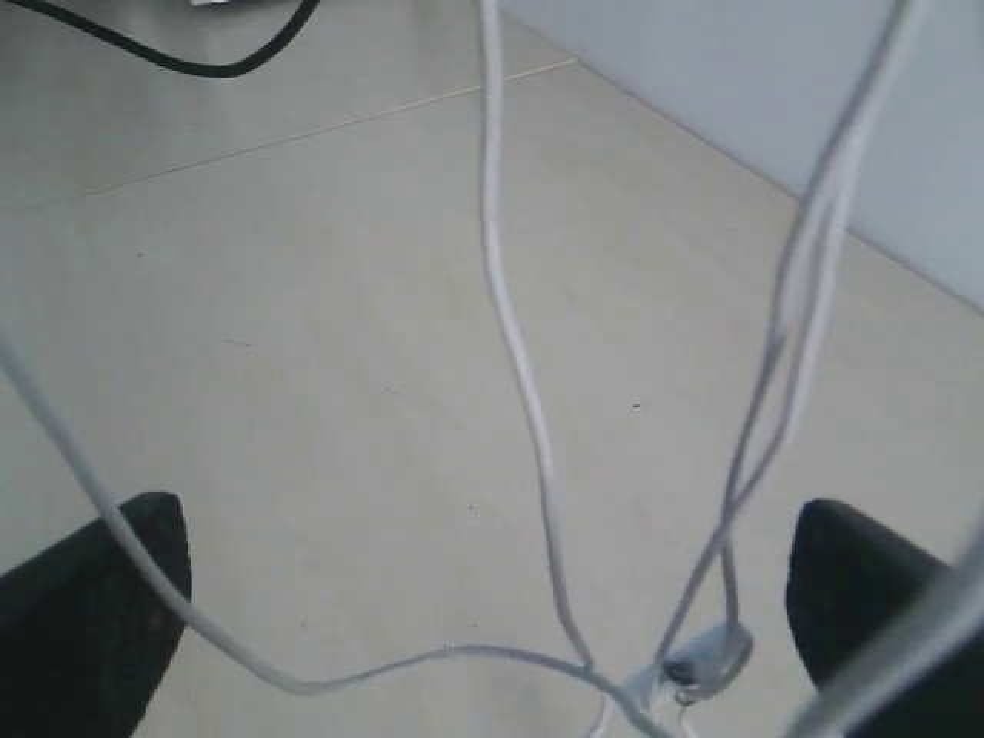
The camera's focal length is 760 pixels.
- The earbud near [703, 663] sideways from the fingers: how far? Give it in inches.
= 3.9 right
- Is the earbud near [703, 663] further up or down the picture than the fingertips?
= down
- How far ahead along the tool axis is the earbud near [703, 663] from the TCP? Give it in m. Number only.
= 0.169
